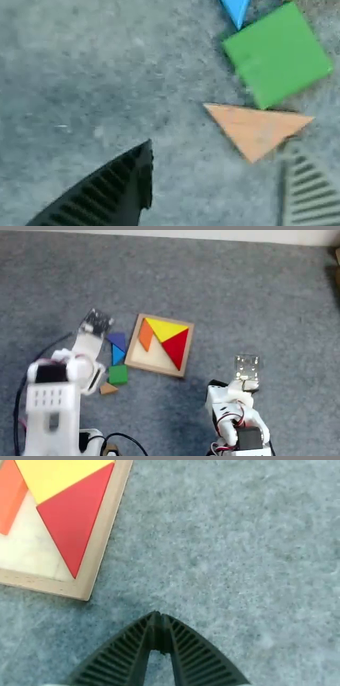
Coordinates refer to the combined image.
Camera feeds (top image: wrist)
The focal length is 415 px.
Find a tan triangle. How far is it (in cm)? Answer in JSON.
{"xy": [256, 130], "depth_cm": 18.9}
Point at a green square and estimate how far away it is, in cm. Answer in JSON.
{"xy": [277, 54], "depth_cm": 18.6}
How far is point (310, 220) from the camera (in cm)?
8.9
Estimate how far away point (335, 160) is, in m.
0.191
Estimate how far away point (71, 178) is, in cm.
22.0
